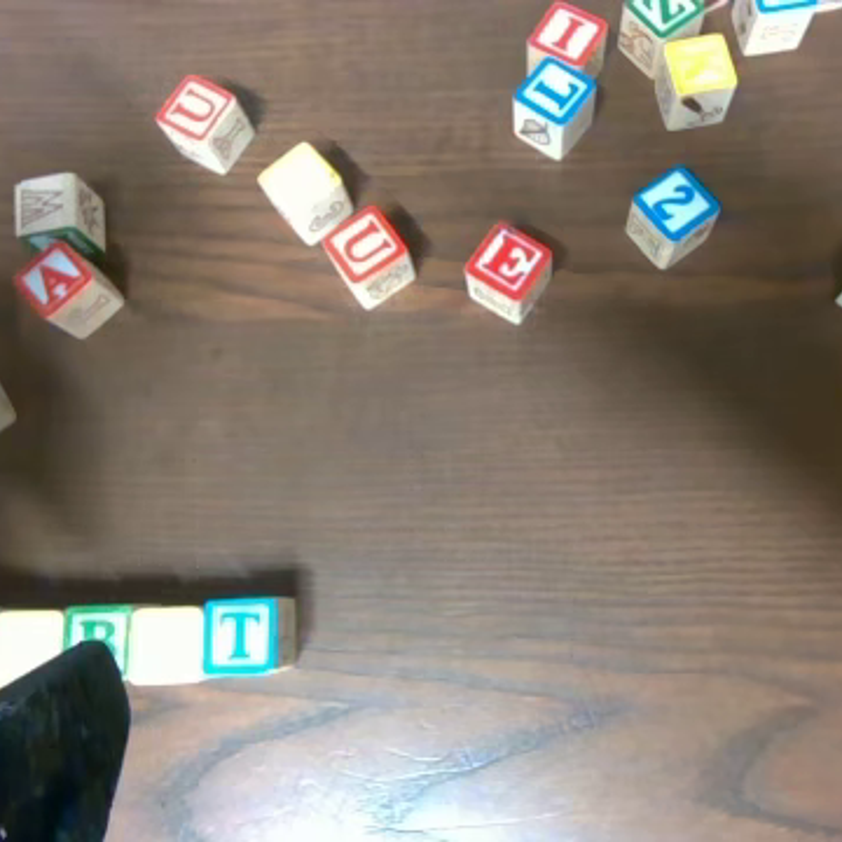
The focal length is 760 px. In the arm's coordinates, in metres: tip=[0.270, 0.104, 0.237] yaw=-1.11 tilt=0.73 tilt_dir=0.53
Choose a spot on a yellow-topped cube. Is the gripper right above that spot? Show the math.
Yellow-topped cube: pixel (693, 85)
Where the gripper would land: (525, 663)
Offset right in the picture: about 0.082 m
Offset up in the picture: about 0.264 m
Picture right, in the arm's axes = (cos(yaw), sin(yaw)) = (cos(-1.11), sin(-1.11)) = (0.445, -0.896)
Picture up, in the arm's axes = (-sin(yaw), cos(yaw)) = (0.896, 0.445)
Move = offset right * picture right + offset up * picture up = 0.082 * (0.445, -0.896) + 0.264 * (0.896, 0.445) = (0.273, 0.044) m
New position = tip + move = (0.270, 0.104) + (0.273, 0.044) = (0.543, 0.148) m
Length of the move = sqrt(0.273^2 + 0.044^2) = 0.277 m
Lined up (within 0.02 m)? 0.277 >= 0.02, so no
